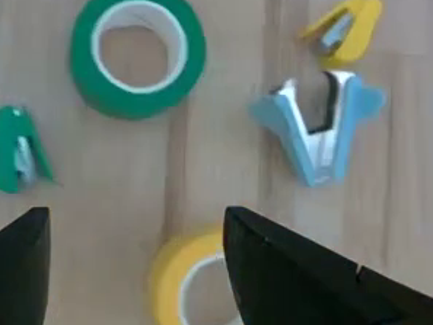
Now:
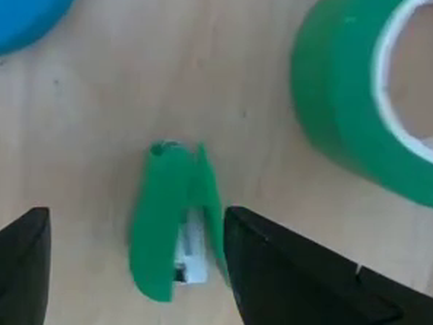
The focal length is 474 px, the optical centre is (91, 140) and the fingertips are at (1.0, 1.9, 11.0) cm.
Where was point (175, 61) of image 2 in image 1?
[7, 67]
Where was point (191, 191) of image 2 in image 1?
[18, 124]
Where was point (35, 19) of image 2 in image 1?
out of view
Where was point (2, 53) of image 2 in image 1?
out of view
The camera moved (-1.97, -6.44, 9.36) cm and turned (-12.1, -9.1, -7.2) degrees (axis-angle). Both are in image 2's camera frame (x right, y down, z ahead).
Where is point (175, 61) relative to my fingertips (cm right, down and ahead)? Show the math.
In image 1: (7, 67)
Lens distortion: small
Corrected for the turn = (7, 67) rotated by (12.1, 9.1, 7.2) degrees = (97, -45)
Parallax in y = -45 − 61 = -106 px
Pixels from centre = -45 − 140 = -185 px
Depth = (focal length × move down − pixels from centre × move ahead) ÷ parallax = (474 × (-6.44) − (-185) × 9.36) ÷ (-106) = (-3052.56 − (-1731.6)) ÷ (-106) = -1320.96 ÷ (-106) = 12.5 cm
Right of the camera = (x − centre x) × depth ÷ focal length = (175 − 91) × 12.5 ÷ 474 = 2.2 cm
Down from the camera = (y − centre y) × depth ÷ focal length = (61 − 140) × 12.5 ÷ 474 = -2.1 cm
From the fingertips = (right, down, depth) − fingertips = (2.2, -2.1, 12.5) − (1.0, 1.9, 11.0) = (1.2, -4.0, 1.5) cm
Between the fingers? no
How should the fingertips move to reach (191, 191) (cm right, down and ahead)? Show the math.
In image 1: (18, 124)
Lens distortion: small
Corrected for the turn = (18, 124) rotated by (12.1, 9.1, 7.2) degrees = (102, 18)
Parallax in y = 18 − 191 = -173 px
Pixels from centre = 18 − 140 = -122 px
Depth = (focal length × move down − pixels from centre × move ahead) ÷ parallax = (474 × (-6.44) − (-122) × 9.36) ÷ (-173) = (-3052.56 − (-1141.92)) ÷ (-173) = -1910.64 ÷ (-173) = 11.0 cm
Right of the camera = (x − centre x) × depth ÷ focal length = (191 − 91) × 11.0 ÷ 474 = 2.3 cm
Down from the camera = (y − centre y) × depth ÷ focal length = (191 − 140) × 11.0 ÷ 474 = 1.2 cm
From the fingertips = (right, down, depth) − fingertips = (2.3, 1.2, 11.0) − (1.0, 1.9, 11.0) = (1.3, -0.7, 0.0) cm
Between the fingers? yes
